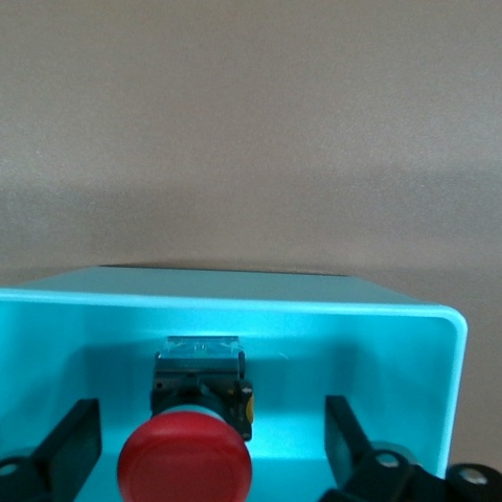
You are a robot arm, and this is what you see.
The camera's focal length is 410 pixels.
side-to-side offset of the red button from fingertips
Estimate: 0.004 m to the left.
